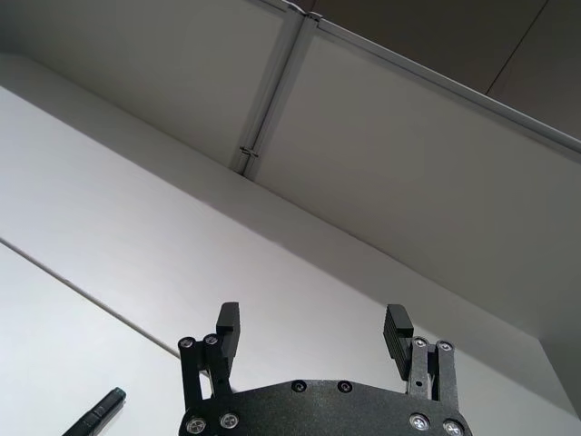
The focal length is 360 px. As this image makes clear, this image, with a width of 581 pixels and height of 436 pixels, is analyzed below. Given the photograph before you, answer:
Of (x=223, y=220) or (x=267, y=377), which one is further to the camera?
(x=223, y=220)

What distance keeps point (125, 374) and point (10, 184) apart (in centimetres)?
34.4

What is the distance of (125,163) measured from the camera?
2.215 feet

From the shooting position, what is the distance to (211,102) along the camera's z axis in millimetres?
824

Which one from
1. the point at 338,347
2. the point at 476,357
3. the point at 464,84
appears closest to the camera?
the point at 338,347

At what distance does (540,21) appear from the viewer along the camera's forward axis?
186.9 cm

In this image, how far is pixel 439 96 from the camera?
2.275ft

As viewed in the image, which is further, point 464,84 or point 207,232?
point 464,84

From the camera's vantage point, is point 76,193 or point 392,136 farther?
point 392,136

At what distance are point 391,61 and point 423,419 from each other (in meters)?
0.72

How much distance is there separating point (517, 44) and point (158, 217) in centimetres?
222.7

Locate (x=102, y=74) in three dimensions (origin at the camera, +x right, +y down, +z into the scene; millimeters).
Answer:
(-473, -359, 879)

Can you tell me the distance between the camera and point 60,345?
1.098ft

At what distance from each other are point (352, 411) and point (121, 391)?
10.96 inches

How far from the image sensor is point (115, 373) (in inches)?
13.16

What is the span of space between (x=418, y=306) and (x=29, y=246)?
62.9cm

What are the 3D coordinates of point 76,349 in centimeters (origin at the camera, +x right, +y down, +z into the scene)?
(-20.7, 12.5, 33.9)

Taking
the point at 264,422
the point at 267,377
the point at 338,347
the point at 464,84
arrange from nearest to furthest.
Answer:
the point at 264,422 < the point at 267,377 < the point at 338,347 < the point at 464,84

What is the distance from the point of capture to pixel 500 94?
2038 millimetres

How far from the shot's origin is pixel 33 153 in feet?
1.91

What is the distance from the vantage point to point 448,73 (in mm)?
2074

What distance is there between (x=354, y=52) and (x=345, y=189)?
28.5cm

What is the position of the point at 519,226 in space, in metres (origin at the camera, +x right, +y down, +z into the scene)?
(0.472, 0.015, 0.734)
